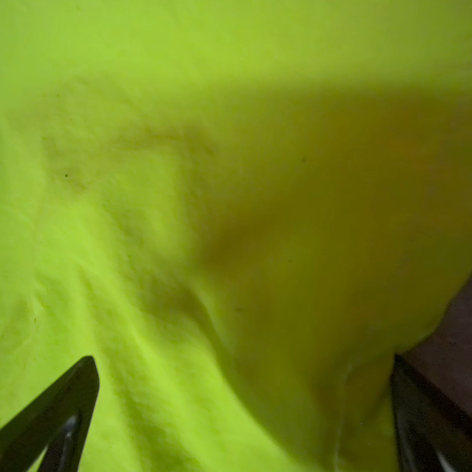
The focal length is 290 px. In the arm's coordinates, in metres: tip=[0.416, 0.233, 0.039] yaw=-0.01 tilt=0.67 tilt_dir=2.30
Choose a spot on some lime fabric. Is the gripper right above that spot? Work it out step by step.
Lime fabric: at (223, 193)
Spot straight below the gripper: (241, 364)
Gap right in the picture: about -0.009 m
Gap up in the picture: about 0.056 m
Picture right, in the arm's axes = (cos(yaw), sin(yaw)) = (cos(-0.01), sin(-0.01)) = (1.000, -0.010)
Picture up, in the arm's axes = (-sin(yaw), cos(yaw)) = (0.010, 1.000)
Move = gap right * picture right + gap up * picture up = -0.009 * (1.000, -0.010) + 0.056 * (0.010, 1.000) = (-0.008, 0.056) m
Target = tip + move = (0.416, 0.233) + (-0.008, 0.056) = (0.408, 0.289) m
Length of the move = sqrt((-0.008)^2 + 0.056^2) = 0.057 m
Lined up (within 0.02 m)? 0.057 >= 0.02, so no
